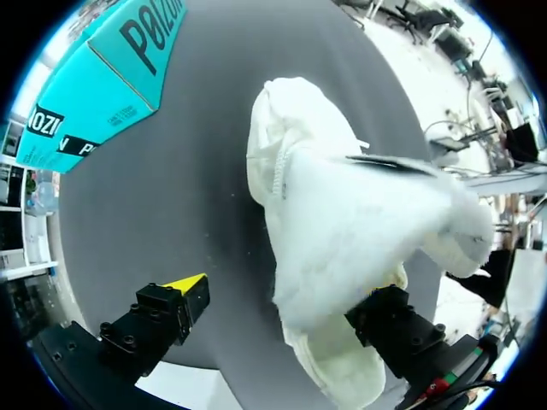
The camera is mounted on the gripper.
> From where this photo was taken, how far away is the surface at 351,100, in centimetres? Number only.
18.6
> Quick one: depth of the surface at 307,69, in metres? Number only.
0.185
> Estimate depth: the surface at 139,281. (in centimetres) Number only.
16.8
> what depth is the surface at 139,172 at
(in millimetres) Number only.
174
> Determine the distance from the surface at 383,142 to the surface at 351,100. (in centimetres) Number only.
6.7
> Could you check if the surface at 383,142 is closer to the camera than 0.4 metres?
Yes.
